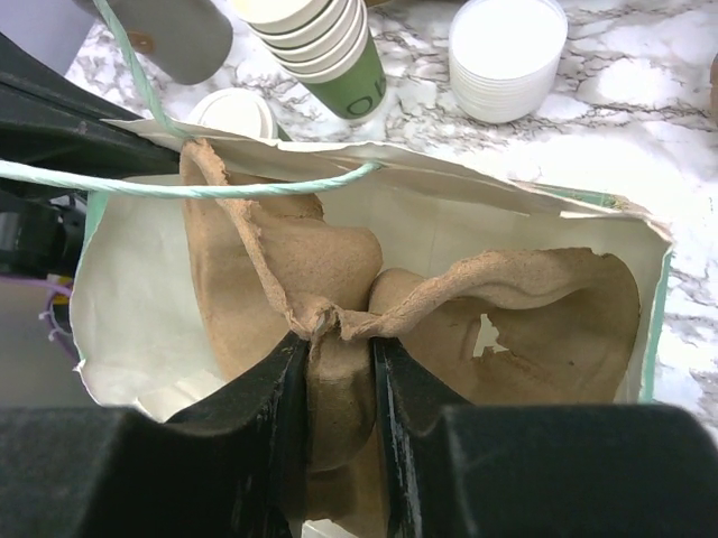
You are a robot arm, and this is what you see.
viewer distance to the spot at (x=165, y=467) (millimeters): 44
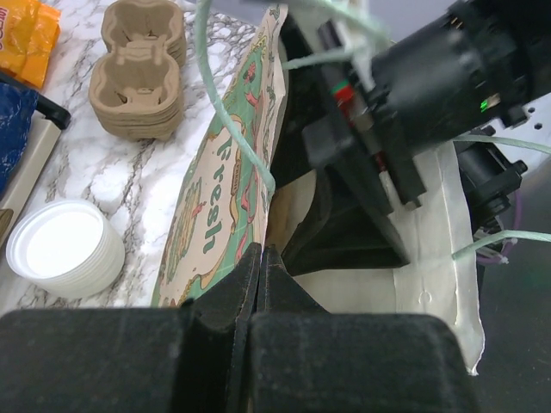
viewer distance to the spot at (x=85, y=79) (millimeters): 514
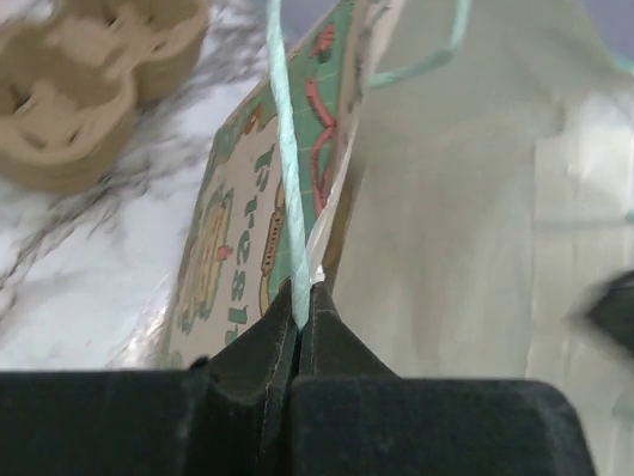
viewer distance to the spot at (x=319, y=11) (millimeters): 539
